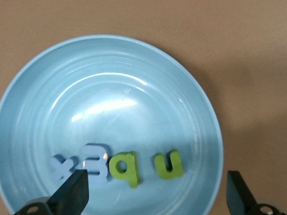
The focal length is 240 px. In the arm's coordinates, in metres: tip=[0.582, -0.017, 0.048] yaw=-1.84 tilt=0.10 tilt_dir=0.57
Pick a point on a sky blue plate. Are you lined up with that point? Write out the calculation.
Sky blue plate: pixel (31, 98)
Where the gripper would land: (164, 162)
Gap right in the picture ~ -0.120 m
Gap up in the picture ~ 0.059 m
Picture right, in the arm's axes = (cos(yaw), sin(yaw)) = (cos(-1.84), sin(-1.84)) = (-0.266, -0.964)
Picture up, in the arm's axes = (-sin(yaw), cos(yaw)) = (0.964, -0.266)
Move = gap right * picture right + gap up * picture up = -0.120 * (-0.266, -0.964) + 0.059 * (0.964, -0.266) = (0.089, 0.100) m
New position = tip + move = (0.582, -0.017) + (0.089, 0.100) = (0.671, 0.083) m
Distance to move = sqrt(0.089**2 + 0.100**2) = 0.134 m
Lined up (within 0.02 m)? 0.134 >= 0.02, so no
